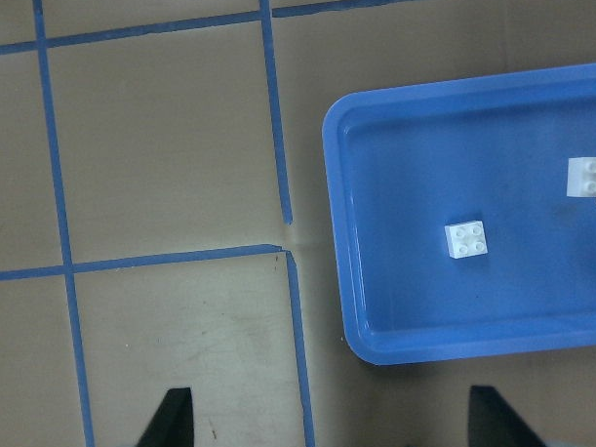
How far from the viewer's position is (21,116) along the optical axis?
48.1 centimetres

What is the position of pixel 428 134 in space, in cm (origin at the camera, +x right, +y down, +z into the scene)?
(13.1, -9.0, 45.5)

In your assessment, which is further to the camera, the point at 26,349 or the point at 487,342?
the point at 26,349

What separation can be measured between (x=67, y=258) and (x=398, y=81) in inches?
15.40

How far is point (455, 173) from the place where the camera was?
17.92 inches

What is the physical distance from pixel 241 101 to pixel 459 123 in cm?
22.2

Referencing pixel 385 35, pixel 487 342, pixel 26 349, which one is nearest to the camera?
pixel 487 342

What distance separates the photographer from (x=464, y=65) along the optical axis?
45.3 cm

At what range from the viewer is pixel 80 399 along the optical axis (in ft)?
1.592

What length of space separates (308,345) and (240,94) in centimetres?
26.9

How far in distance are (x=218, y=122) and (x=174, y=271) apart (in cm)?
16.3

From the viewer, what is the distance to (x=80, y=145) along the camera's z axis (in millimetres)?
478

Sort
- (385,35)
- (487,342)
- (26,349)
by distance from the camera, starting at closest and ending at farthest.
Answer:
(487,342), (385,35), (26,349)

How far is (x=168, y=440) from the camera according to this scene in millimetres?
116

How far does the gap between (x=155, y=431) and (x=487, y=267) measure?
409mm

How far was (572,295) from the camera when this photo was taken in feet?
1.481

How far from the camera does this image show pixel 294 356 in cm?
47.1

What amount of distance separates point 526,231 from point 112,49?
18.22 inches

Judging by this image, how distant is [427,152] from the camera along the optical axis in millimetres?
456

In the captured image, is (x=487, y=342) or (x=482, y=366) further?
(x=482, y=366)

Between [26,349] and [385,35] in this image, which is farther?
[26,349]

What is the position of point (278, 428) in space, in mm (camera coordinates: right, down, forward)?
(-21, 216, 474)

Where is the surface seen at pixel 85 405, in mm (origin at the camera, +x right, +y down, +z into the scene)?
(-230, 197, 485)
